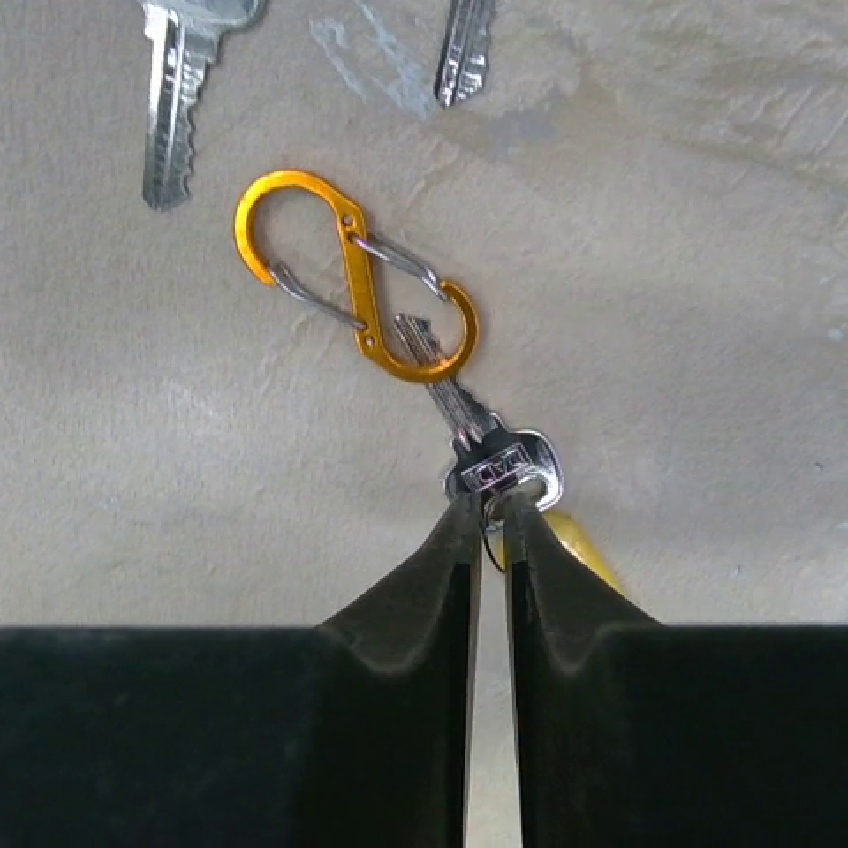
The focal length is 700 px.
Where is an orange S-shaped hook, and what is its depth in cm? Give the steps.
Position in the image: (357, 242)
Opposite edges: (244, 196), (469, 358)
Apparent size = √((469 − 244)² + (358 − 196)²) = 277 px
Physical size ≈ 5.3 cm
Distance = focal length × physical size / apparent size = 700 × 5.3 / 277 = 13.4 cm
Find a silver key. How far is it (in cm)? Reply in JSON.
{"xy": [186, 30], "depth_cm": 11.7}
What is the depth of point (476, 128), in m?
0.13
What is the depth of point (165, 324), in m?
0.14
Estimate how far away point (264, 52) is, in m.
0.12
